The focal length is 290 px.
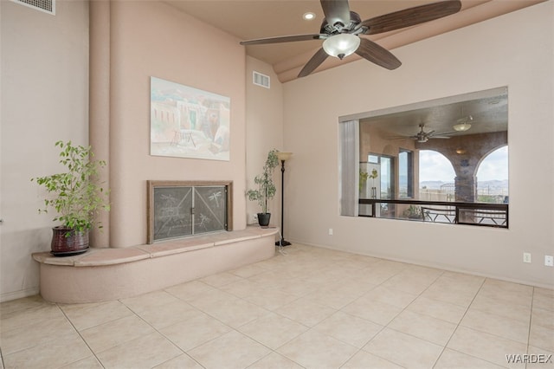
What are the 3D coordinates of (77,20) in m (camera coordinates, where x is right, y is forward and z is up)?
(-2.54, 3.64, 2.08)

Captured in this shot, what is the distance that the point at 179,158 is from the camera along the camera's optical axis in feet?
13.9

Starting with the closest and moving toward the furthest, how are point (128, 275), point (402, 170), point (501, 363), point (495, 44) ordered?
1. point (501, 363)
2. point (128, 275)
3. point (495, 44)
4. point (402, 170)

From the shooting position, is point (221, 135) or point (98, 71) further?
point (221, 135)

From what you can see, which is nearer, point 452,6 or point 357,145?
point 452,6

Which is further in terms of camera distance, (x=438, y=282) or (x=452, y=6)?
(x=438, y=282)

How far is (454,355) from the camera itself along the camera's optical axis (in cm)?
213

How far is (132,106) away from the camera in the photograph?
3730mm

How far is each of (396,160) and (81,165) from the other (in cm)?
469

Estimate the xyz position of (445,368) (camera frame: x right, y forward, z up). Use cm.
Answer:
(116, 198, -127)

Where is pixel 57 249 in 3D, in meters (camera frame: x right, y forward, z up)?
(-2.34, 3.05, -0.70)

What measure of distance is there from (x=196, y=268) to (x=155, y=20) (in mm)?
3448

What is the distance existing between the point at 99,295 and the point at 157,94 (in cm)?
261

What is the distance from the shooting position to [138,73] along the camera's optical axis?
380 cm

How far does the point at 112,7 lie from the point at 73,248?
9.78 feet

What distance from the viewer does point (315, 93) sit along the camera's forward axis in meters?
5.75

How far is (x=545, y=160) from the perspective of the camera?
3445 millimetres

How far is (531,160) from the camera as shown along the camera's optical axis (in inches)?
140

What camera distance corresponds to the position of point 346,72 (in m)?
5.27

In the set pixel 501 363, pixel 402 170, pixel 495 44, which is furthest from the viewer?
pixel 402 170

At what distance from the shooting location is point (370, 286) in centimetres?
354

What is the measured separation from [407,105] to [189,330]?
435cm

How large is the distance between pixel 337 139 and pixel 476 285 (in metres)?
3.11
